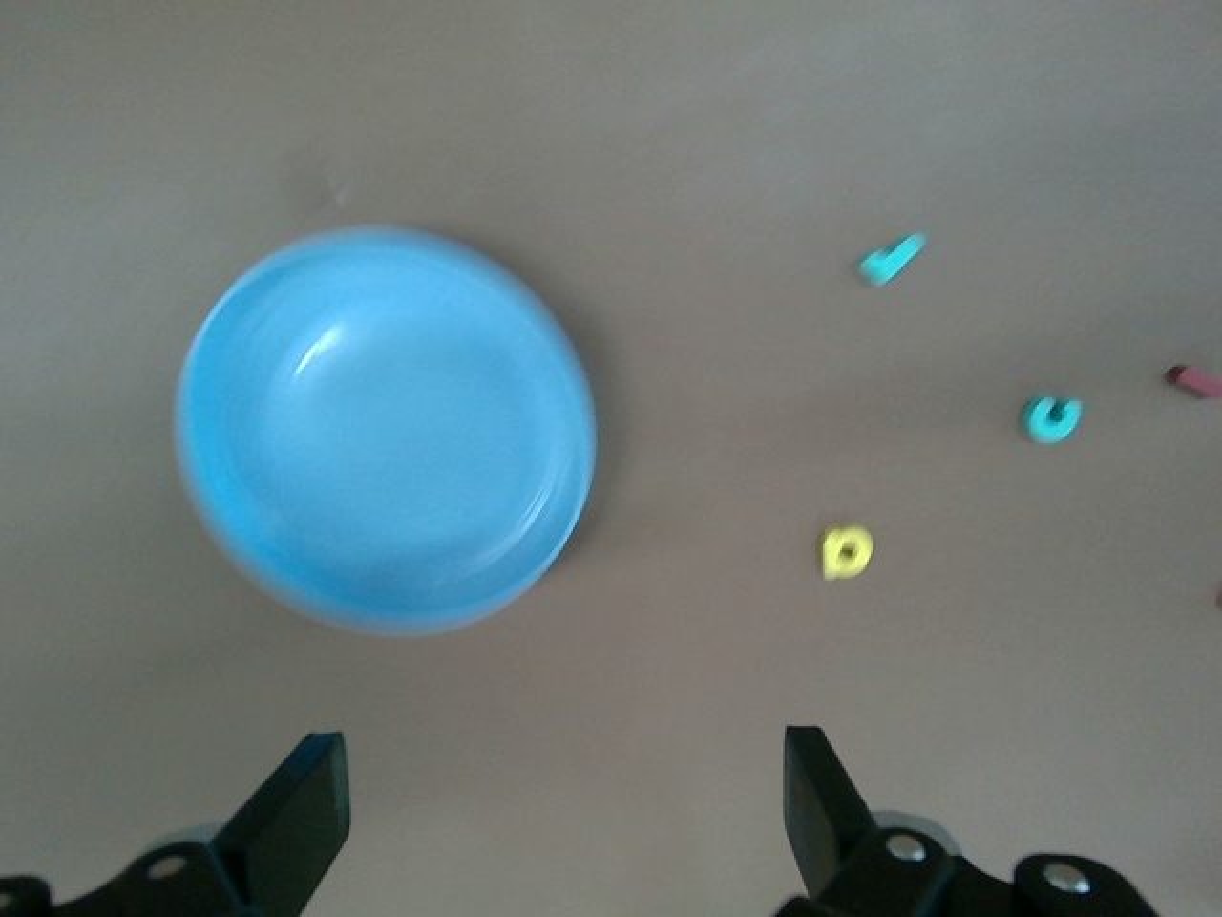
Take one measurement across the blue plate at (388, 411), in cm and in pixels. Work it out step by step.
Physical size ≈ 19.7 cm
Edge pixels: (205, 324), (568, 536)
Size in the image = √((568 − 205)² + (536 − 324)²) = 420 px
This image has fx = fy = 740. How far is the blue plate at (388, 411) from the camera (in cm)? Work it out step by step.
Depth = focal length × physical size ÷ size in the image = 740 × 19.7 ÷ 420 = 34.7 cm
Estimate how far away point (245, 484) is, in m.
0.373
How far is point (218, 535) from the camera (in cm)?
39.6
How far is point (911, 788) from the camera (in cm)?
45.9
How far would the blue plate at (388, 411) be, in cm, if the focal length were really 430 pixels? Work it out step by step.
Depth = focal length × physical size ÷ size in the image = 430 × 19.7 ÷ 420 = 20.2 cm
